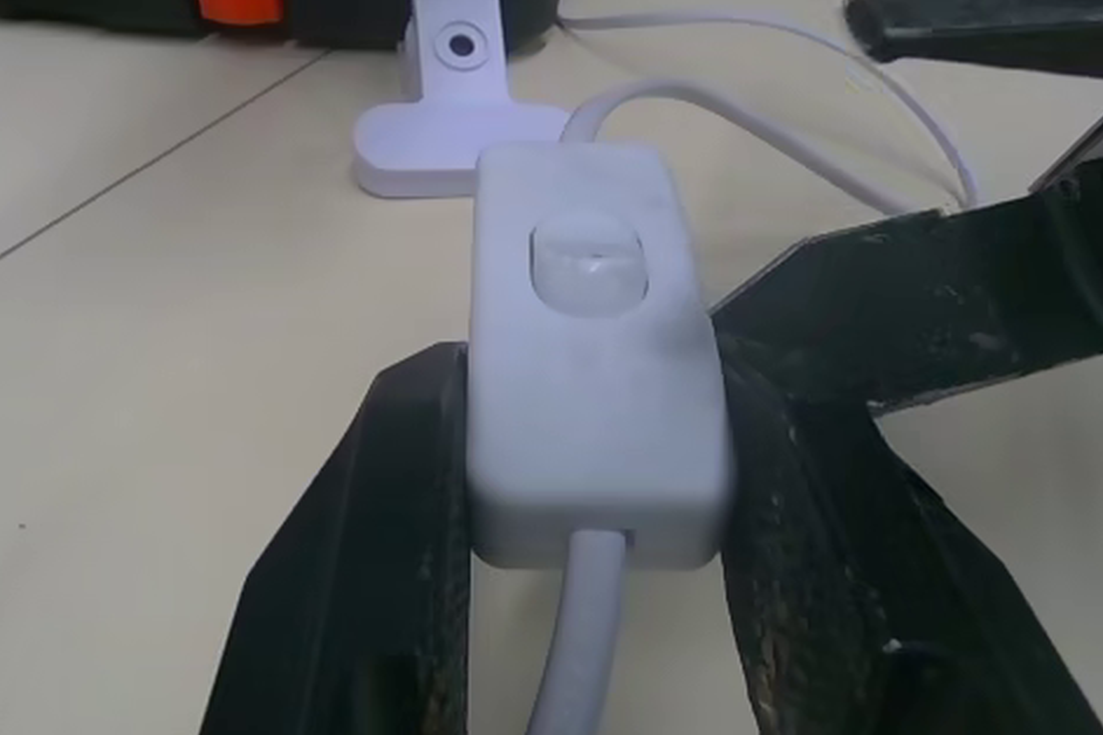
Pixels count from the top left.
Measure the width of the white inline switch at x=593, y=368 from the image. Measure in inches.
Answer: 0.9 inches
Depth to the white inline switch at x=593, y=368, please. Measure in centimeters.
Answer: 8.5 centimeters
